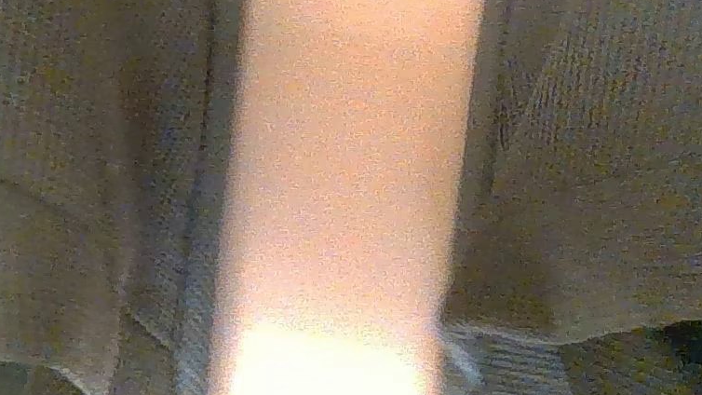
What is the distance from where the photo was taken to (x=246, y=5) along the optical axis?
0.438ft

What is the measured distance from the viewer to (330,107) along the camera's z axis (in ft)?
0.454

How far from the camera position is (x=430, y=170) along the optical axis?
0.137 m

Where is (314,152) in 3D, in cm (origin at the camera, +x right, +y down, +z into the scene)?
(-0.9, -1.0, 13.8)

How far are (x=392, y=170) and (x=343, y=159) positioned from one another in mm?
11

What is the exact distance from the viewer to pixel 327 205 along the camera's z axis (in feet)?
0.454

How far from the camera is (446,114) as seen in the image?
13.7 cm

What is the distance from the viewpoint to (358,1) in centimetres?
13.7

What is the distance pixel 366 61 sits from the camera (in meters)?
0.138

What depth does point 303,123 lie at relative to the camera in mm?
138

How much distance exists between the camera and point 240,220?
13.6 centimetres

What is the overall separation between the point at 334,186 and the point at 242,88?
0.031 m

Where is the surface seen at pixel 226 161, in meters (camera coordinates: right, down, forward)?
(-0.028, -0.008, 0.133)

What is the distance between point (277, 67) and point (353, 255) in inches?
1.82

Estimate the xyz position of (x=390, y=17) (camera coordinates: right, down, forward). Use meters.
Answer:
(0.008, -0.041, 0.137)
